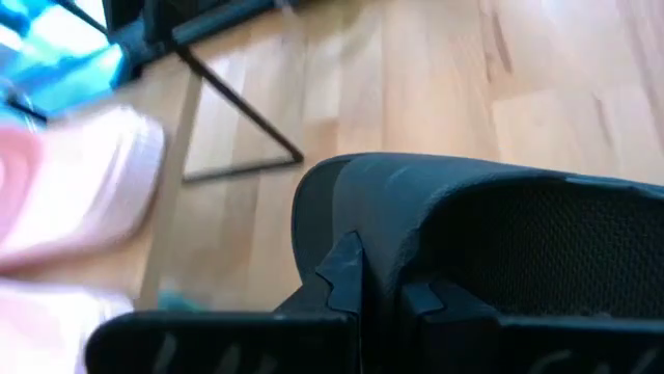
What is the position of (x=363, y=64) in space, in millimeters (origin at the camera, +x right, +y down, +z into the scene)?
(30, -130, 348)

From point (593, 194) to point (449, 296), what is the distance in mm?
57

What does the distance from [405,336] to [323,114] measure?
306 millimetres

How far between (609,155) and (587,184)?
17.9cm

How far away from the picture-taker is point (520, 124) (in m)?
0.258

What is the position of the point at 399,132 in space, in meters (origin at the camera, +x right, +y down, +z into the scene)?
(0.059, -0.052, 0.305)

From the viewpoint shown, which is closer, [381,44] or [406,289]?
[406,289]

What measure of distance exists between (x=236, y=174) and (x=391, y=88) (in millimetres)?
198

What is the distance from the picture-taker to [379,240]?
0.293ft

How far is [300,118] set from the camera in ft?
1.202

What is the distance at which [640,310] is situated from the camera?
9.2 centimetres

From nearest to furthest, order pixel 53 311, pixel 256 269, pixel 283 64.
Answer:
pixel 53 311 < pixel 256 269 < pixel 283 64

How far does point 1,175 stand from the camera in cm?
22.3

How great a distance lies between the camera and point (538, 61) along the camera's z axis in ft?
0.871

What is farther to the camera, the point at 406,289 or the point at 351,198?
the point at 351,198

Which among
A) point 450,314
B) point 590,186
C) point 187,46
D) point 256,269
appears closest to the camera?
point 450,314

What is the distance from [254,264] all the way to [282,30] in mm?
293

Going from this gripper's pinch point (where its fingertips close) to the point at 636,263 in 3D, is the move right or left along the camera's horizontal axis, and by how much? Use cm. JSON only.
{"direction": "right", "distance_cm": 7.3}

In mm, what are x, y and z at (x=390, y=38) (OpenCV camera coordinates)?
(57, -154, 342)

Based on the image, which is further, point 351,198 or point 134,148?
point 134,148

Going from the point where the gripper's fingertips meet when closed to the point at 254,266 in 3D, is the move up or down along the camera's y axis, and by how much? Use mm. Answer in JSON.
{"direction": "down", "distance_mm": 57}

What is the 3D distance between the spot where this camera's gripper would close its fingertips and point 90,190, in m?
0.146

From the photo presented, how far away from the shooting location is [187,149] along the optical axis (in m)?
0.214

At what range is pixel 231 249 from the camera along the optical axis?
35.6cm

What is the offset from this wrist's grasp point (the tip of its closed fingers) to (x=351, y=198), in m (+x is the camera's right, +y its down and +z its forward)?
(-0.004, -0.016, 0.015)

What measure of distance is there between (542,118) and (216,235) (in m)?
0.330

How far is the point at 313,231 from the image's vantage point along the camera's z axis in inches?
6.26
